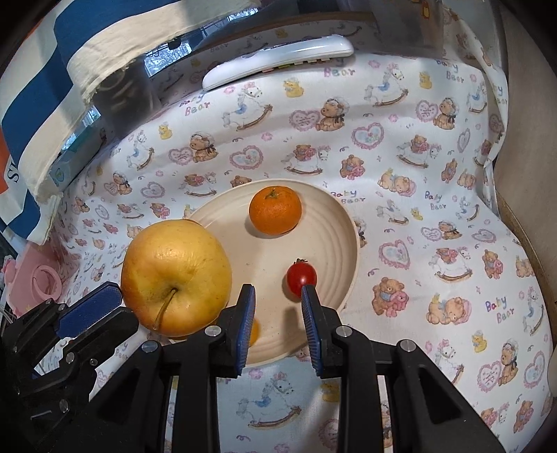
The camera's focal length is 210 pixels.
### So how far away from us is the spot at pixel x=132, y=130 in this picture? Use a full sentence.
In this image, the depth of the spot at pixel x=132, y=130 is roughly 19.6cm.

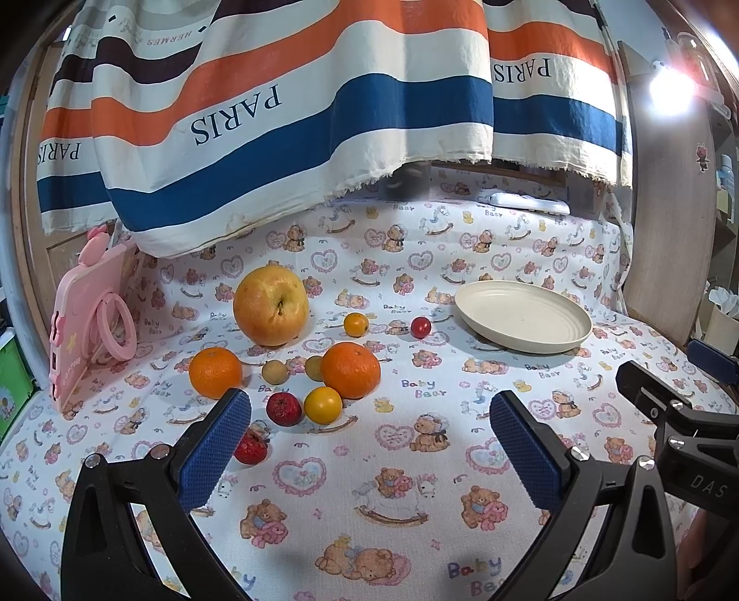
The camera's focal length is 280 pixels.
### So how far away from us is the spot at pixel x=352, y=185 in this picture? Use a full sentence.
In this image, the depth of the spot at pixel x=352, y=185 is roughly 25.7cm.

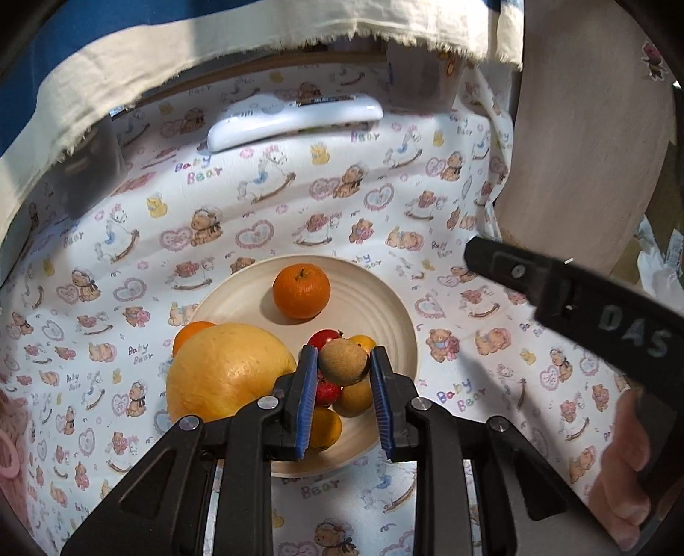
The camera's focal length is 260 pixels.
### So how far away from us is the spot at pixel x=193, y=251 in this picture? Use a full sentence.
In this image, the depth of the spot at pixel x=193, y=251 is roughly 19.8cm.

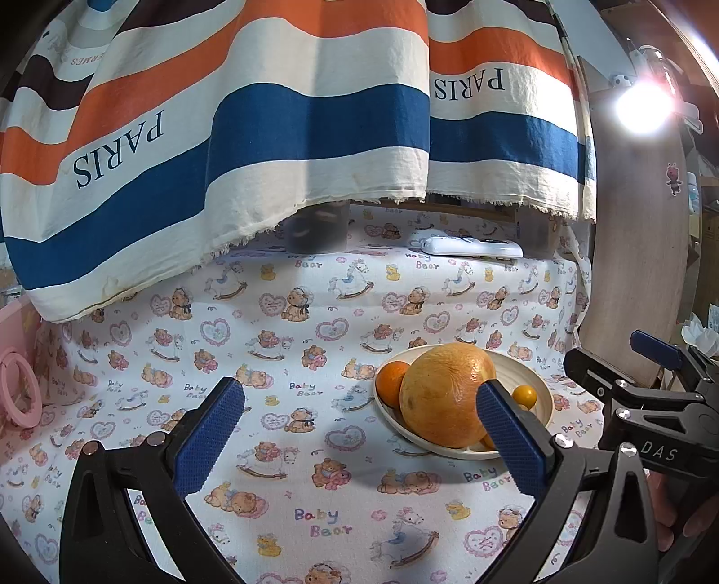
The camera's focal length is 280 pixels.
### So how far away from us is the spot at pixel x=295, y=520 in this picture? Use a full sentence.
In this image, the depth of the spot at pixel x=295, y=520 is roughly 14.0cm.

